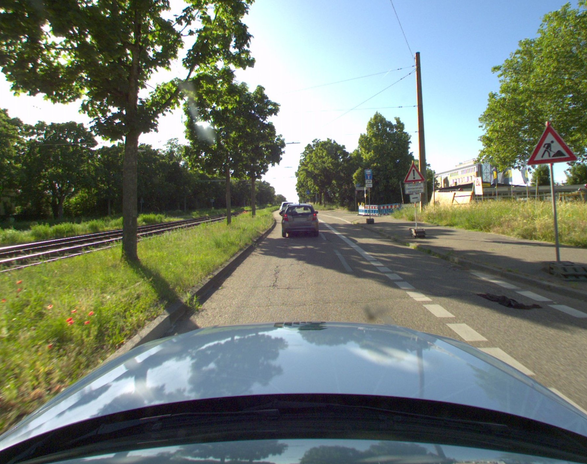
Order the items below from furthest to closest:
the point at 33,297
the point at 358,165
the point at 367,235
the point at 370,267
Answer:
the point at 358,165, the point at 367,235, the point at 370,267, the point at 33,297

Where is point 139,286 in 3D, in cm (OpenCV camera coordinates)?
(-236, 80, 498)

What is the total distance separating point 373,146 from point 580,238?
35.4 m

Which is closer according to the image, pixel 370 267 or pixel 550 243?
pixel 370 267

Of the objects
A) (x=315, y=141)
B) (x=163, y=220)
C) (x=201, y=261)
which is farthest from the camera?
(x=315, y=141)

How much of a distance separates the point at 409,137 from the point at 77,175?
4408 cm

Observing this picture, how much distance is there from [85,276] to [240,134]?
10902mm

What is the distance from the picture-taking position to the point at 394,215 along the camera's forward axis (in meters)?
24.4

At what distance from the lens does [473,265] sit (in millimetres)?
7498

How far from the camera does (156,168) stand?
52558 millimetres

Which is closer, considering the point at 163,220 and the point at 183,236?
the point at 183,236

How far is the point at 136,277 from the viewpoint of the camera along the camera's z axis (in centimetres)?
559

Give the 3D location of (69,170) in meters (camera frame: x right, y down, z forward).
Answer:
(-24.81, -6.79, 34.98)

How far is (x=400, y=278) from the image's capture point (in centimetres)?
647

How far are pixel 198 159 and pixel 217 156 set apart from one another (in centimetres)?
140

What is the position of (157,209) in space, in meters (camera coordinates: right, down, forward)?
(-26.43, -4.42, 61.93)

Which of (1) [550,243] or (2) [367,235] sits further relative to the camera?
(2) [367,235]

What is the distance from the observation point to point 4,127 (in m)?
27.6

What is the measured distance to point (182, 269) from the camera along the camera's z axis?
6141 mm

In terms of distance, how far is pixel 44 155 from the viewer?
110 feet

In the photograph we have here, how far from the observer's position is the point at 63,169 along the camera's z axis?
34358mm

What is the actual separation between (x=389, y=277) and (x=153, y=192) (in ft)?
170

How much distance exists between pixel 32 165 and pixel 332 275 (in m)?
42.3
